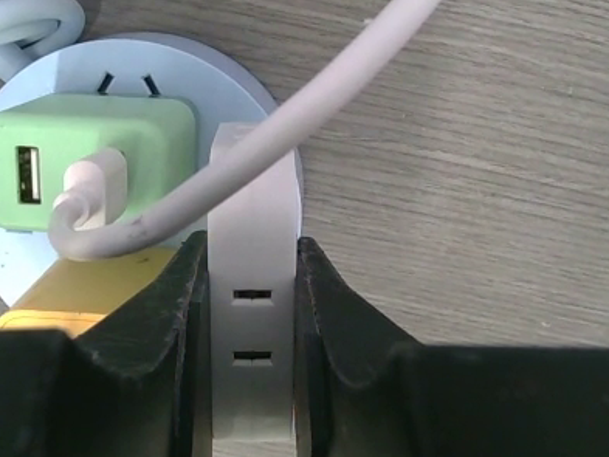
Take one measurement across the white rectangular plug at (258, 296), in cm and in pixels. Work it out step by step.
Actual span ≈ 1.6 cm
Endpoints: (211, 296), (293, 296)
Apparent span = 293 - 211 = 82 px
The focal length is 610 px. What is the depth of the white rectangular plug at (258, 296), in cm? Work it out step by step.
Depth = focal length * actual span / apparent span = 610 * 1.6 / 82 = 11.9 cm
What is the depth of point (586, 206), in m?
0.197
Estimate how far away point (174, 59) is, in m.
0.160
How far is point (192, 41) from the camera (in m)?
0.177
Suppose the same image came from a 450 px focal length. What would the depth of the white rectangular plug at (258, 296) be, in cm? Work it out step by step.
Depth = focal length * actual span / apparent span = 450 * 1.6 / 82 = 8.8 cm
